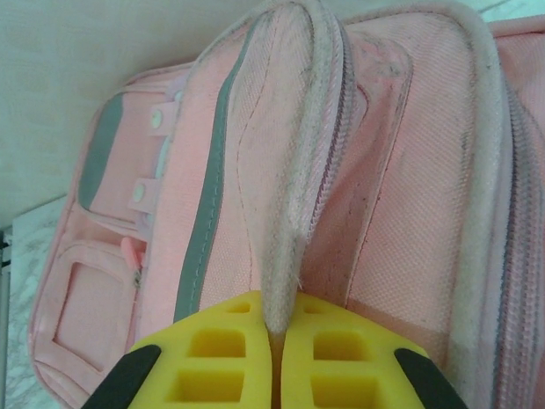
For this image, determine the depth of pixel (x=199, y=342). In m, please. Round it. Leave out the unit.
0.07
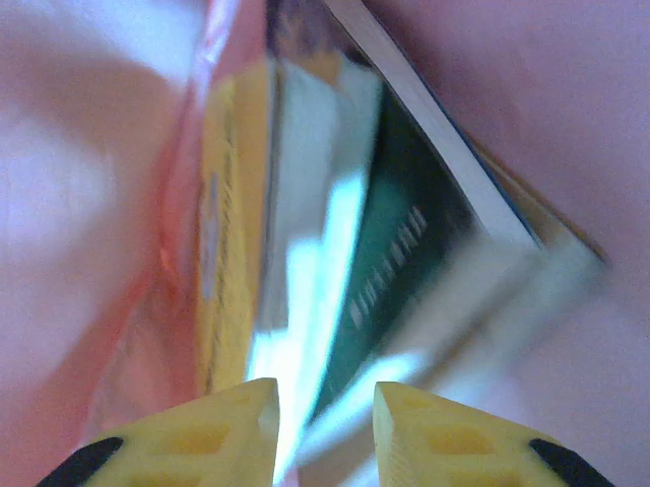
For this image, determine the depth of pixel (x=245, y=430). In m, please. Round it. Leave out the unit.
0.07
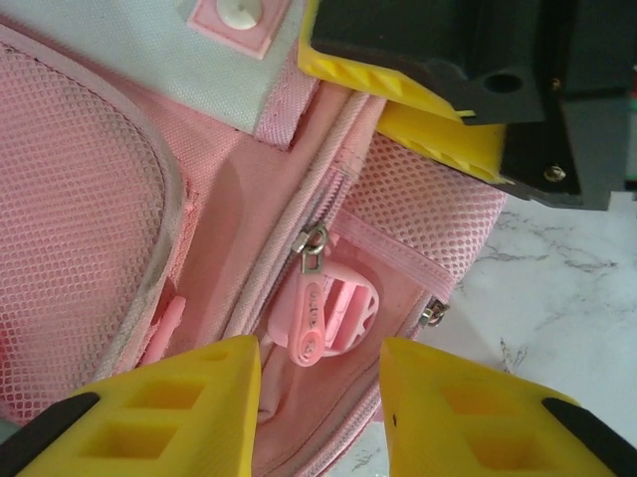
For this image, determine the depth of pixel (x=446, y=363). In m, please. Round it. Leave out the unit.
0.08
